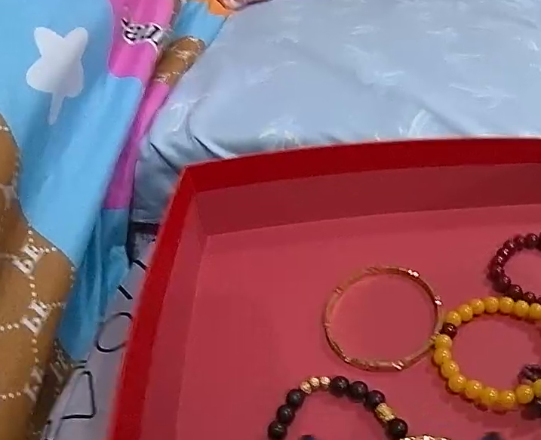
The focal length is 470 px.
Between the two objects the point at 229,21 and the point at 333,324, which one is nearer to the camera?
the point at 333,324

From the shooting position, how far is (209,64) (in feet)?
1.407

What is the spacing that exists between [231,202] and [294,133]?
0.066 metres

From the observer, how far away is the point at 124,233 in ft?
1.118

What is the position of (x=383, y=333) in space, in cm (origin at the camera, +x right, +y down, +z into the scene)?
(5.0, 5.1, 19.9)

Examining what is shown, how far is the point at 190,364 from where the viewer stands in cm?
20.6

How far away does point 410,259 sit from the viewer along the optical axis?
0.233m

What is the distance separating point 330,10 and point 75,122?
0.402 metres

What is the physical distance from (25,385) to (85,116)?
0.554ft

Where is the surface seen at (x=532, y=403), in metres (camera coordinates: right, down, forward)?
(0.100, 0.069, 0.148)

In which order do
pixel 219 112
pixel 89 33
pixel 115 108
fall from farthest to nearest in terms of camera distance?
pixel 219 112
pixel 115 108
pixel 89 33

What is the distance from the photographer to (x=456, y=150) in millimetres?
239

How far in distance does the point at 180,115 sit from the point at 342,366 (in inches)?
9.13

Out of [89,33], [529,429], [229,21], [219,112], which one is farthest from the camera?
[229,21]

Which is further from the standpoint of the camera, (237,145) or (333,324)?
(237,145)

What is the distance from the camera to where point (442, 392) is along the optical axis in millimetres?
169

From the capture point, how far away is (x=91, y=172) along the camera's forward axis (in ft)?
0.899

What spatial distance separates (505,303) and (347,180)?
4.23 inches

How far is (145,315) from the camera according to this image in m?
0.177

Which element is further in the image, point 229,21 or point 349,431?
point 229,21

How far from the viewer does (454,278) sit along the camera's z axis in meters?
0.217

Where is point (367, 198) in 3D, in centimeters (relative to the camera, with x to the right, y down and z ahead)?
(5.4, -1.3, 25.9)

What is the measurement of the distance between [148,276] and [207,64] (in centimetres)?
30.0
